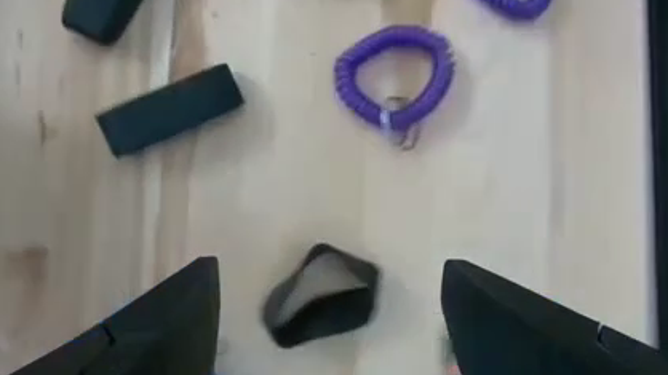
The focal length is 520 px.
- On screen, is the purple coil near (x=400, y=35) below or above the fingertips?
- In the photo, the purple coil near (x=400, y=35) is above the fingertips.
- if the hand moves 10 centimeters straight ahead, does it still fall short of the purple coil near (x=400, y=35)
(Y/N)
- Y
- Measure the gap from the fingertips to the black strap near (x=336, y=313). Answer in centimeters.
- My estimate: 10.3 centimeters.
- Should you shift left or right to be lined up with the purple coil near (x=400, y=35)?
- It's right for the purple coil near (x=400, y=35).
